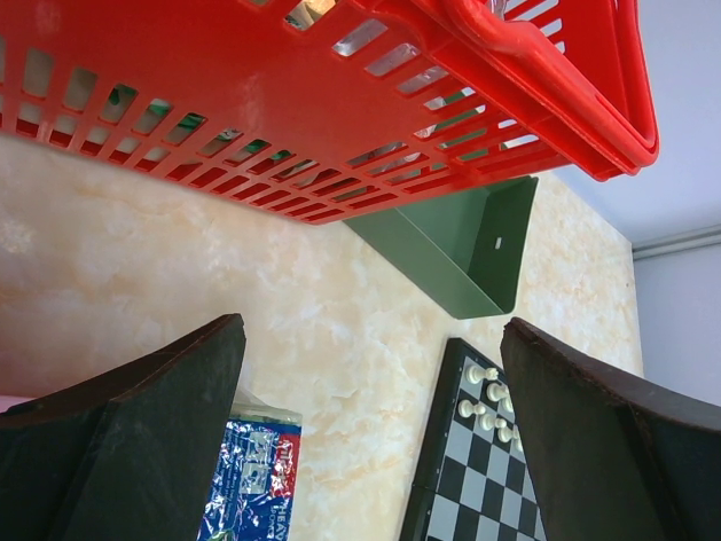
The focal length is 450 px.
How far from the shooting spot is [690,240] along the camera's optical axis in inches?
32.14

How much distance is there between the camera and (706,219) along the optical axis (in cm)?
77.7

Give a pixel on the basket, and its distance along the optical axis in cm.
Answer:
(224, 99), 18.9 cm

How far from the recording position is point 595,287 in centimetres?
71.0

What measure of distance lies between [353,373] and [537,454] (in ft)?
0.86

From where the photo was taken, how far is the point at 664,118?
568 mm

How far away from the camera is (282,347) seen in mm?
332

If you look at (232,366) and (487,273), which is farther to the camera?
(487,273)

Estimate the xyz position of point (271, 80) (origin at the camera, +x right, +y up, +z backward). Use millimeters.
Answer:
(-35, 74, -174)

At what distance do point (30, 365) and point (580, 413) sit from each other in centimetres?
26.2

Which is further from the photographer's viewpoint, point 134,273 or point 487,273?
point 487,273

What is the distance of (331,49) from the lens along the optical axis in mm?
153

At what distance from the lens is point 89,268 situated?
0.854 feet

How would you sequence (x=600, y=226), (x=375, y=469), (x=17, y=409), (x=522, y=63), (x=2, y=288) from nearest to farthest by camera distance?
(x=17, y=409) < (x=522, y=63) < (x=2, y=288) < (x=375, y=469) < (x=600, y=226)

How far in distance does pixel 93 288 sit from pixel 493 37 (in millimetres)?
248

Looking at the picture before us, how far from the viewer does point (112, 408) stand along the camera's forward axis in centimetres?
7.6

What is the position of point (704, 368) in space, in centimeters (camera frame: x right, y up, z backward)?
(58.7, -16.7, -74.6)

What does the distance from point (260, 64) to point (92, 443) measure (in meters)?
0.14
